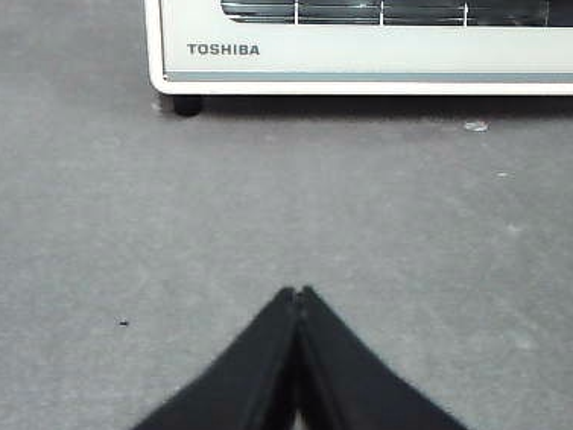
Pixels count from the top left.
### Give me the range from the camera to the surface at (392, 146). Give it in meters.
About 0.417 m.

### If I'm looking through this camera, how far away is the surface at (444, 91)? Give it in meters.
About 0.419 m.

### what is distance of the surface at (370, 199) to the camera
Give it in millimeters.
About 371 mm.

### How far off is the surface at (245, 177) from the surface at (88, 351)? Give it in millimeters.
About 140 mm.

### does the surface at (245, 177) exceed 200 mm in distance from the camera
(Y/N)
Y.

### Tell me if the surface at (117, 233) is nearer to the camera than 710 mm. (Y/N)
Y.

